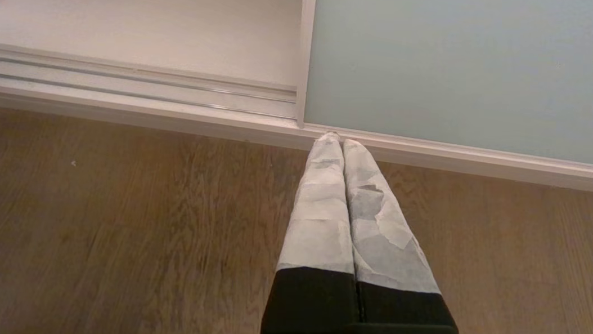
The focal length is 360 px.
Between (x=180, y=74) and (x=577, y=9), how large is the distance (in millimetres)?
670

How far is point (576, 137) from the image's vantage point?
0.634 meters

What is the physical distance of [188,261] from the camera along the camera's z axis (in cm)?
66.9

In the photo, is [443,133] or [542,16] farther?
[443,133]

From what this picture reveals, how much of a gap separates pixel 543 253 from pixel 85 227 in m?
0.897

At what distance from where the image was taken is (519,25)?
45.6cm

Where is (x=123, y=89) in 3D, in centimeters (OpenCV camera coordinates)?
(-35.1, -15.6, 74.0)

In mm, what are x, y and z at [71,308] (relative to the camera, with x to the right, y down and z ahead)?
(-387, 243, 626)

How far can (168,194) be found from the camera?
72.3 centimetres

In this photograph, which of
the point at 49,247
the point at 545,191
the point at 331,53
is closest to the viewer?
the point at 331,53

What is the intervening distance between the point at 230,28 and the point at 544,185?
77.5 cm

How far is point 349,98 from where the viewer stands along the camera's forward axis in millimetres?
624

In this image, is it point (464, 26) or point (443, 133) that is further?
point (443, 133)

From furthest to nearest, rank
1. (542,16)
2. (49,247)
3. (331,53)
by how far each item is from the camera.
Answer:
(49,247)
(331,53)
(542,16)

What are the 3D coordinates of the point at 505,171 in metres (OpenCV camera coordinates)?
(0.439, 0.009, 0.748)

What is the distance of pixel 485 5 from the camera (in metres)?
0.436

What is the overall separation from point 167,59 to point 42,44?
0.265m

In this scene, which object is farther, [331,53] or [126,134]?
[126,134]

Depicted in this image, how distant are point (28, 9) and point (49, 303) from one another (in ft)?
2.064

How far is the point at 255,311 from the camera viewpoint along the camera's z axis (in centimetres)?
63.8

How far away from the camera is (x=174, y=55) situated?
2.537ft

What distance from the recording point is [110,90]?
739mm

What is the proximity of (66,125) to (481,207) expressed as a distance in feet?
2.934
